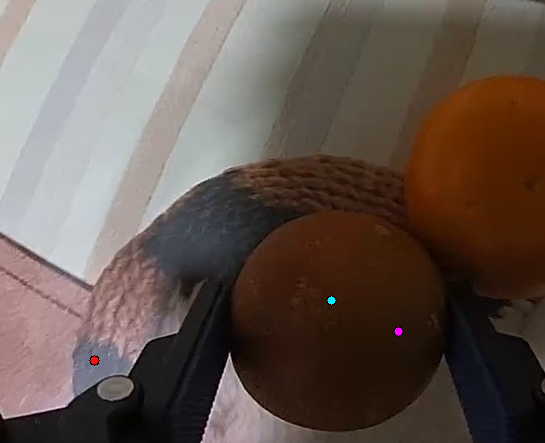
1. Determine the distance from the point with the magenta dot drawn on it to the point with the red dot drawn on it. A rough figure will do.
Looks like 109 mm.
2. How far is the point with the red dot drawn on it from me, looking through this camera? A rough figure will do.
About 158 mm from the camera.
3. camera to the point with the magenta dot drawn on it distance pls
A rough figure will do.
97 mm.
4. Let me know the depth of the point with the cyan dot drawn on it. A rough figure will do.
Its depth is about 98 mm.
